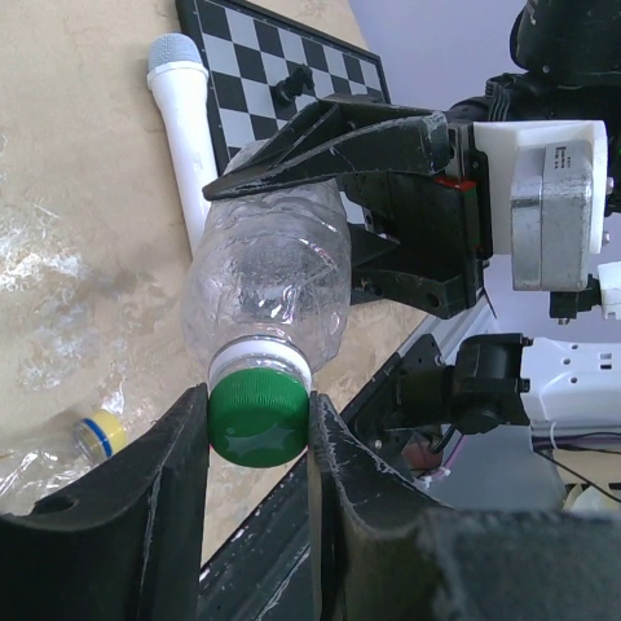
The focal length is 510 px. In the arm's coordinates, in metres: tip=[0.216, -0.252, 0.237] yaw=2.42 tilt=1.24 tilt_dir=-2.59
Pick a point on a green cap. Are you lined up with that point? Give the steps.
Green cap: at (258, 406)
Where the gripper would land if lowered vertically: (27, 432)
Offset right in the picture ≈ -0.009 m, ignoring height (the point only appears right of the landing spot because of the viewpoint)
Offset up in the picture ≈ -0.004 m
Picture right, in the arm's axes = (cos(yaw), sin(yaw)) = (cos(2.42), sin(2.42)) = (-0.751, 0.661)
Picture up, in the arm's axes = (-sin(yaw), cos(yaw)) = (-0.661, -0.751)
Move = offset right · picture right + offset up · picture up = -0.009 · (-0.751, 0.661) + (-0.004) · (-0.661, -0.751) = (0.009, -0.003) m
Goal = tip + move = (0.216, -0.252) + (0.009, -0.003) = (0.225, -0.255) m
Distance to move = √(0.009² + (-0.003)²) = 0.009 m
Lined up (within 0.02 m)? 0.009 < 0.02, so yes
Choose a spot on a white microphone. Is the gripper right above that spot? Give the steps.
White microphone: at (177, 74)
Where the gripper would land if lowered vertically: (27, 432)
Offset right in the picture ≈ 0.058 m
Offset up in the picture ≈ 0.273 m
Picture right, in the arm's axes = (cos(yaw), sin(yaw)) = (cos(2.42), sin(2.42)) = (-0.751, 0.661)
Picture up, in the arm's axes = (-sin(yaw), cos(yaw)) = (-0.661, -0.751)
Move = offset right · picture right + offset up · picture up = 0.058 · (-0.751, 0.661) + 0.273 · (-0.661, -0.751) = (-0.224, -0.167) m
Goal = tip + move = (0.216, -0.252) + (-0.224, -0.167) = (-0.008, -0.419) m
Distance to move = √((-0.224)² + (-0.167)²) = 0.279 m
Lined up (within 0.02 m)? 0.279 ≥ 0.02, so no
